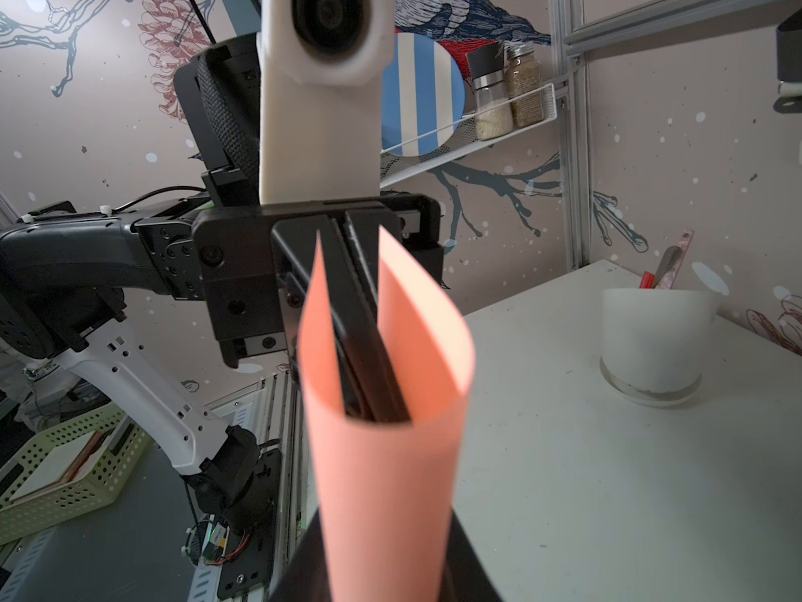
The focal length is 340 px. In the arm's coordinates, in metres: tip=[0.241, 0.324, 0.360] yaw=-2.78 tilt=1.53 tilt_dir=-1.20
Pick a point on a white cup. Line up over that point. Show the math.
White cup: pixel (655, 322)
Spot straight below the gripper: below the image
Offset right in the image ≈ 0.273 m
Offset up in the image ≈ 0.274 m
Image right, in the arm's axes = (cos(yaw), sin(yaw)) = (cos(-2.78), sin(-2.78)) = (-0.935, -0.354)
Image up, in the arm's axes = (-sin(yaw), cos(yaw)) = (0.354, -0.935)
Move = offset right · image right + offset up · image up = 0.273 · (-0.935, -0.354) + 0.274 · (0.354, -0.935) = (-0.158, -0.353) m
Goal = tip + move = (0.241, 0.324) + (-0.158, -0.353) = (0.083, -0.029) m
Distance to move = √((-0.158)² + (-0.353)²) = 0.387 m
Lined up to begin with (within 0.02 m)? 0.387 ≥ 0.02, so no
